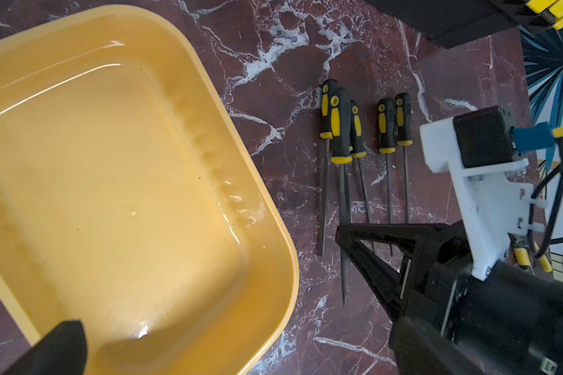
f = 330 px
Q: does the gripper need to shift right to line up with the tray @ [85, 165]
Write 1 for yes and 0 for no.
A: 0
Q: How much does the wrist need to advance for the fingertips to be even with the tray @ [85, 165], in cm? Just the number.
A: 15.5
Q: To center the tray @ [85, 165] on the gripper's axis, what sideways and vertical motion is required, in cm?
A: left 11.7 / down 3.7
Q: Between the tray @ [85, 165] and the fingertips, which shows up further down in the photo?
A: the fingertips
